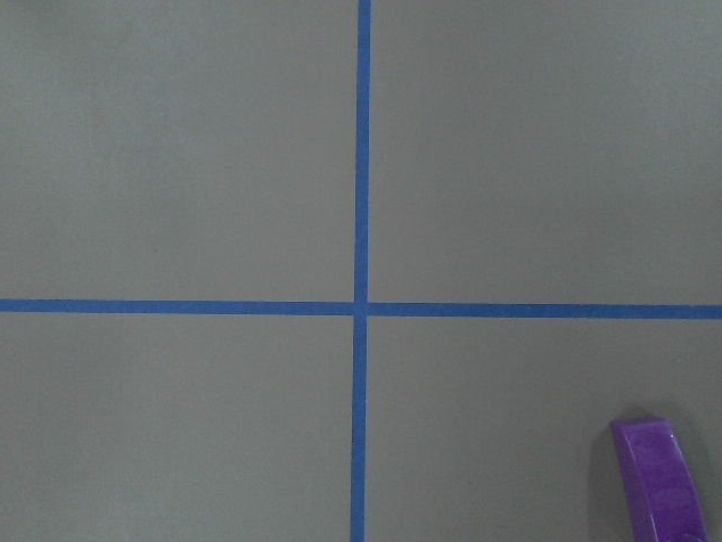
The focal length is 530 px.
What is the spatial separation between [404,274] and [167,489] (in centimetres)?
23.4

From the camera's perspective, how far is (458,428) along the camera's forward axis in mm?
375

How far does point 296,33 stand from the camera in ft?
1.375

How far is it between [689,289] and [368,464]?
0.851 feet

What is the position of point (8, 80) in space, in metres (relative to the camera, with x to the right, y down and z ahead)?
(-0.289, -0.157, 0.434)

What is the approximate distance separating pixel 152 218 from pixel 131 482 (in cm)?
19.8

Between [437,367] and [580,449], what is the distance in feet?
0.369

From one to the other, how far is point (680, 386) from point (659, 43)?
252mm

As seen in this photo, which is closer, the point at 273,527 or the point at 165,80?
the point at 273,527

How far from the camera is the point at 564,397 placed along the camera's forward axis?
1.222ft

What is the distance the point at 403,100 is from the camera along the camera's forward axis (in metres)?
0.406

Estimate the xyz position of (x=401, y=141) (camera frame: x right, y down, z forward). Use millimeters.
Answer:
(31, -98, 403)

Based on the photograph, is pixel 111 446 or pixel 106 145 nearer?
pixel 111 446

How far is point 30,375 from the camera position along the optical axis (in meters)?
0.403

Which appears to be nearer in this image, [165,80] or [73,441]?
[73,441]

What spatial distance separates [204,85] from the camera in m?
0.420

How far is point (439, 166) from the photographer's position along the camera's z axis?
0.398 metres

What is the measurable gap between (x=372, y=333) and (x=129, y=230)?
205 mm

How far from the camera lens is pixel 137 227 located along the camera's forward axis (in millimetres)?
411

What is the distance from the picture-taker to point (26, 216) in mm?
418

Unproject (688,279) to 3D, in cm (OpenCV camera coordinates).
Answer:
(23.2, 0.6, 37.5)
